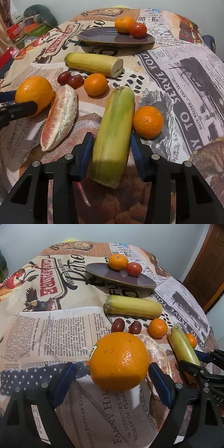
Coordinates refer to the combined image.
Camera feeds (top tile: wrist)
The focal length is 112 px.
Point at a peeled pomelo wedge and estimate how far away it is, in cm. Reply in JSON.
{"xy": [60, 117], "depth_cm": 12.4}
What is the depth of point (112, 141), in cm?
9.6
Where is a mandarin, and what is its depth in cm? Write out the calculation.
Position in the image: (96, 84)
Edges: (83, 85), (107, 85)
Span in the image = 107 - 83 = 24 px
Real span ≈ 3.4 cm
Depth = focal length · real span / span in the image = 112 · 3.4 / 24 = 15.9 cm
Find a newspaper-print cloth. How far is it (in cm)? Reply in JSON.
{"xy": [195, 79], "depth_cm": 15.9}
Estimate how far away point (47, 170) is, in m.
0.062
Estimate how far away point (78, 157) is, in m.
0.079
